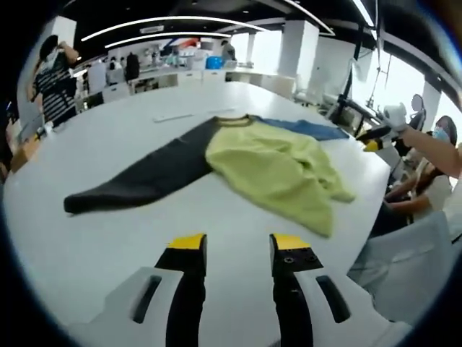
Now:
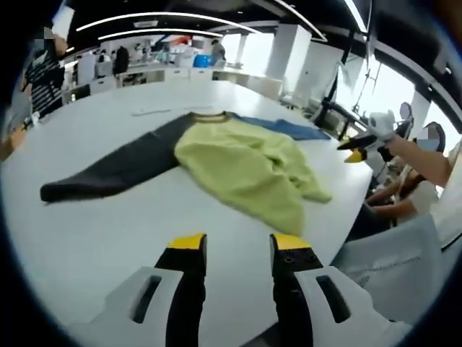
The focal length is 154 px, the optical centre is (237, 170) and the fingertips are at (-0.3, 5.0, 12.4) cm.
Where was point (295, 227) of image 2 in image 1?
[326, 228]
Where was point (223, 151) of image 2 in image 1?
[254, 156]
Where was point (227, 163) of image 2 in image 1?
[260, 168]
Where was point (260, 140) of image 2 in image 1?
[288, 143]
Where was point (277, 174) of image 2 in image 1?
[308, 177]
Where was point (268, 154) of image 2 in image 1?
[298, 157]
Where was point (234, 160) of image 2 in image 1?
[266, 164]
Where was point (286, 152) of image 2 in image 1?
[314, 154]
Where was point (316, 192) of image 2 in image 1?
[342, 192]
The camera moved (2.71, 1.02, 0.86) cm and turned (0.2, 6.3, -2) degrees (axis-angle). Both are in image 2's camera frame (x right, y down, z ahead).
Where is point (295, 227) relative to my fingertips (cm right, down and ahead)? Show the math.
Same point in image 1: (326, 228)
Lens distortion: too large to triangulate
Depth ≈ 20.3 cm
Right of the camera ≈ 8.7 cm
Down from the camera ≈ 8.5 cm
From the fingertips = (right, down, depth) − fingertips = (8.7, 8.5, 20.3) − (-0.3, 5.0, 12.4) = (9.0, 3.5, 7.9) cm
Between the fingers? no
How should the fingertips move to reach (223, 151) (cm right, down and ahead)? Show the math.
Same point in image 1: (254, 156)
Lens distortion: too large to triangulate
Depth ≈ 27.1 cm
Right of the camera = (x − centre x) × depth / focal length = (223 − 237) × 27.1 / 154 = -2.5 cm
Down from the camera = (y − centre y) × depth / focal length = (151 − 170) × 27.1 / 154 = -3.3 cm
From the fingertips = (right, down, depth) − fingertips = (-2.5, -3.3, 27.1) − (-0.3, 5.0, 12.4) = (-2.2, -8.3, 14.7) cm
Between the fingers? no
